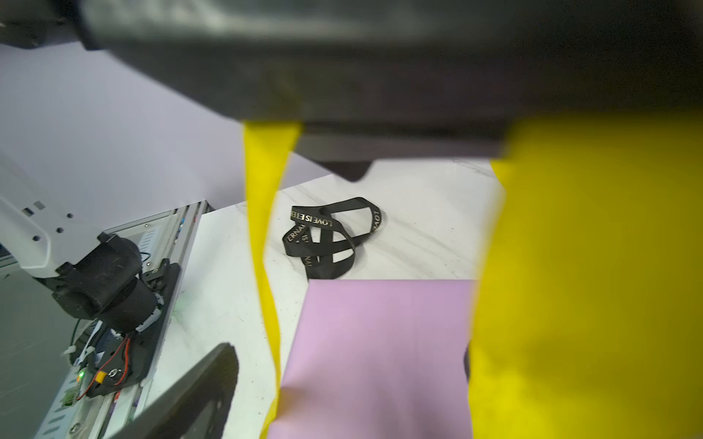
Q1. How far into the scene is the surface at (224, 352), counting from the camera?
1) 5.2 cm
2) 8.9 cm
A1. 2

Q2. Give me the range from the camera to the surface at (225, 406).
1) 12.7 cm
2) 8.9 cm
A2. 2

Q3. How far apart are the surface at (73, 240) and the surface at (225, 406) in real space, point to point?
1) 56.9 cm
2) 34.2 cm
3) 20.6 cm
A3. 2

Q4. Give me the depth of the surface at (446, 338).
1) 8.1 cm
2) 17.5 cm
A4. 2

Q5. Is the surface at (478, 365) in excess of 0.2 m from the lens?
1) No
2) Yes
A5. 1

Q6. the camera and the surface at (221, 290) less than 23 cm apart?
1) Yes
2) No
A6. 2

